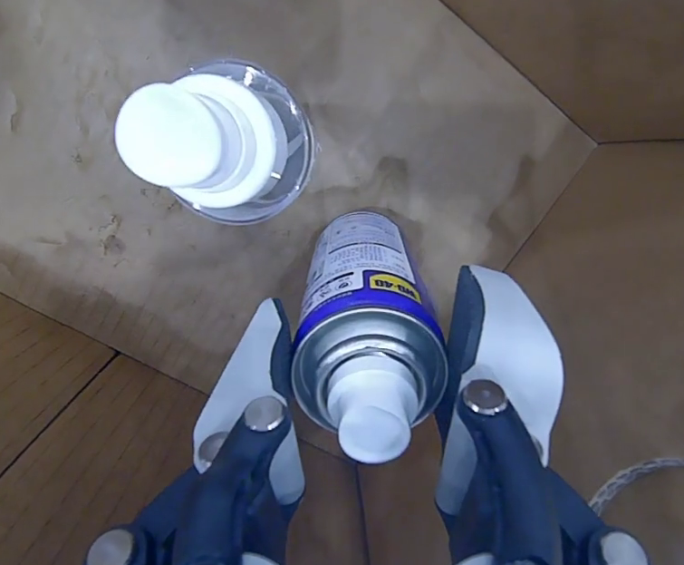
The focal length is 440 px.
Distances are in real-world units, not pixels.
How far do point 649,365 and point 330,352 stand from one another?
102 millimetres

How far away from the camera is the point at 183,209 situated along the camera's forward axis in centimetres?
21.7

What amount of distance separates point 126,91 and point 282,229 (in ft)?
0.298

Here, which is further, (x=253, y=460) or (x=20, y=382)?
(x=20, y=382)

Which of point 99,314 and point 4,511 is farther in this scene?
point 99,314

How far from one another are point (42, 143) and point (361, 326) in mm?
187

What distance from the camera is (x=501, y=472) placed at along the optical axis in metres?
0.072

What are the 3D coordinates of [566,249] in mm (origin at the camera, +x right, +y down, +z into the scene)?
(103, -14, 192)

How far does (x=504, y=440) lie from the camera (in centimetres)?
7.7

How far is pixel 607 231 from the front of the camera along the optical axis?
0.172 meters

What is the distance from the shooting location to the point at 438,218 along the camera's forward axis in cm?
22.1

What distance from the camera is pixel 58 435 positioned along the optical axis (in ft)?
0.586

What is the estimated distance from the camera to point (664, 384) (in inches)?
4.70

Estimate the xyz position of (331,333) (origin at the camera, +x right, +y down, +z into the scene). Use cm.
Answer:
(-0.3, 1.2, 10.4)

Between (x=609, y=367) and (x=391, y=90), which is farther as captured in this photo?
(x=391, y=90)

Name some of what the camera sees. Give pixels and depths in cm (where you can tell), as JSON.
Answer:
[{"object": "spray can", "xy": [354, 266], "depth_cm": 12.6}, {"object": "bottle", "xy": [216, 156]}]

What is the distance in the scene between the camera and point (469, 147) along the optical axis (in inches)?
8.27

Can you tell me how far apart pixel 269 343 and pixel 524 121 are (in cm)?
17.3
